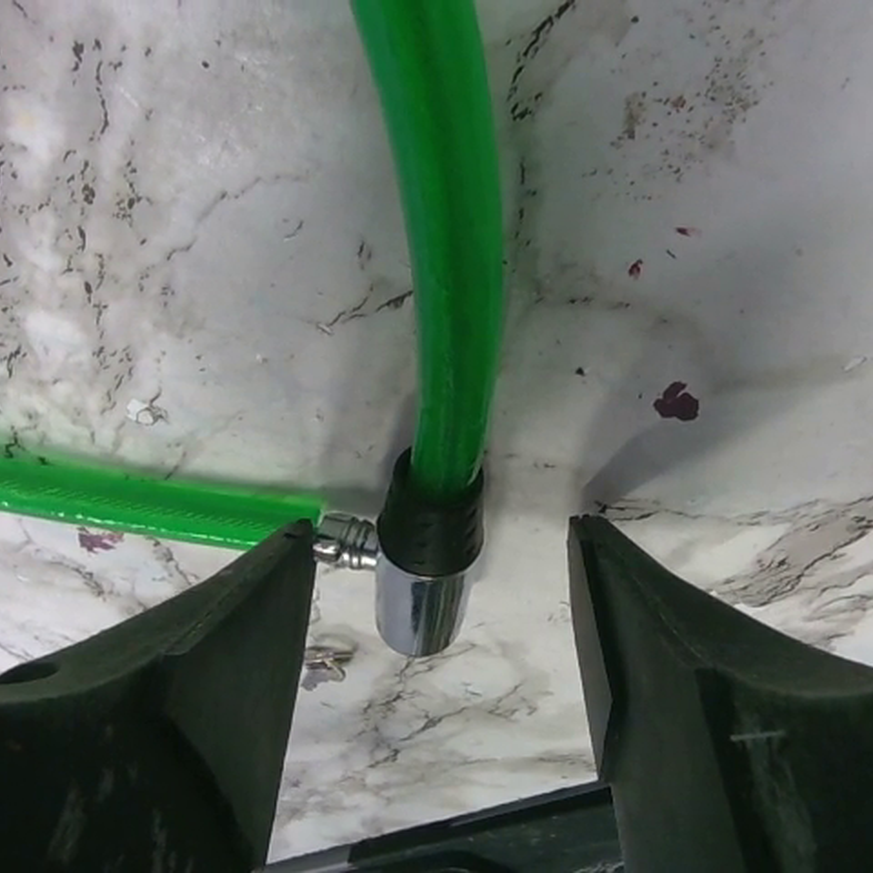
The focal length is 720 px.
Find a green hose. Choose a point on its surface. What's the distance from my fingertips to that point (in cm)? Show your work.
Where the fingertips would meet: at (450, 535), depth ≈ 14.9 cm
Green hose: at (204, 513), depth ≈ 15.8 cm
Ahead = object depth − fingertip depth = 15.8 − 14.9 = 0.9 cm
Right of the fingertips ≈ -5.5 cm
Down from the fingertips ≈ -0.3 cm
Straight-line distance = √(ahead² + right² + down²) = √(0.9² + (-5.5)² + (-0.3)²) = 5.6 cm
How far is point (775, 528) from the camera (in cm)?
15.2
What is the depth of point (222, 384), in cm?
13.7
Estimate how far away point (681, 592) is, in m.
0.100
